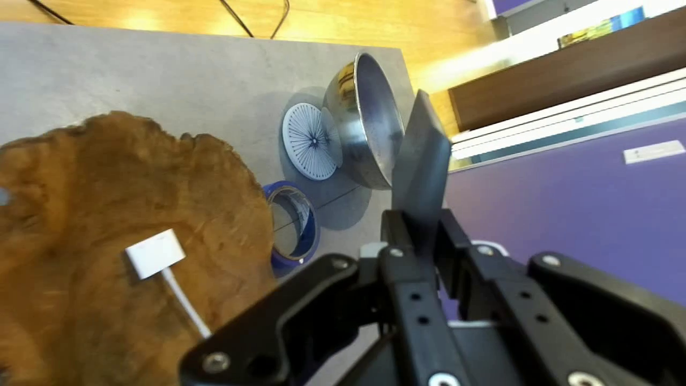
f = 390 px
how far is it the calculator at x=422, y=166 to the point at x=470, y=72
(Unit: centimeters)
Approximately 407.9 cm
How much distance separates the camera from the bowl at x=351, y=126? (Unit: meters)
Approximately 0.466 m
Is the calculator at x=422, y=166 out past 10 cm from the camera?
Yes
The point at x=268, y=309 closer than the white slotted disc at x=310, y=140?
Yes
